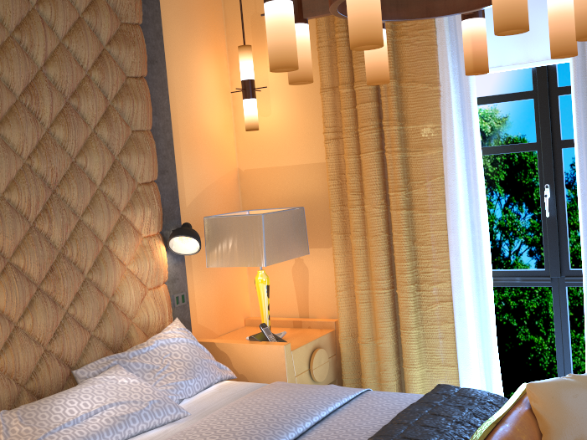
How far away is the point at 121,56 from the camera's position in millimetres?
4017

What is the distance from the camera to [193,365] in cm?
391

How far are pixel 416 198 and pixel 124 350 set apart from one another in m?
1.81

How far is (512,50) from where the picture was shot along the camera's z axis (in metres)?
4.24

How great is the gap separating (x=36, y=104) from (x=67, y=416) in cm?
143

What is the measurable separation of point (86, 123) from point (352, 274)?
1.78 meters

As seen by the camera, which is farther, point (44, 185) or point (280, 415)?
point (44, 185)

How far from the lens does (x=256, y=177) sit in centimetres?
497

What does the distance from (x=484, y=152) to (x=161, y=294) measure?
6.79 feet

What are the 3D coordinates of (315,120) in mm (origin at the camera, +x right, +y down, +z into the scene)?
(139, -629, 4698)

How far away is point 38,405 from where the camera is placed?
10.7 ft

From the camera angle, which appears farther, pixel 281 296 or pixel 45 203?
pixel 281 296

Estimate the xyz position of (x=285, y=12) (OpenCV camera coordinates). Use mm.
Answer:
(-24, -604, 2155)

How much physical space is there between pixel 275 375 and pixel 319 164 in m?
1.36

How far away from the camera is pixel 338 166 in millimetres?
4460

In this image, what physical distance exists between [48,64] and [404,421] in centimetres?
233

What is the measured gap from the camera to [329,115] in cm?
442

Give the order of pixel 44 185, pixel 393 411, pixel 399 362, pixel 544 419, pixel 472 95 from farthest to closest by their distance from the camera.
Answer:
1. pixel 399 362
2. pixel 472 95
3. pixel 44 185
4. pixel 393 411
5. pixel 544 419

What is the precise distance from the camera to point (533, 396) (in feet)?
10.1

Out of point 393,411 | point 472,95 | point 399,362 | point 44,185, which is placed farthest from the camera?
point 399,362

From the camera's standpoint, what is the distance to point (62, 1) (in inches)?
144

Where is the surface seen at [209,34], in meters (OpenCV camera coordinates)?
(-0.54, -1.20, 4.83)

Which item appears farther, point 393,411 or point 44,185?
point 44,185
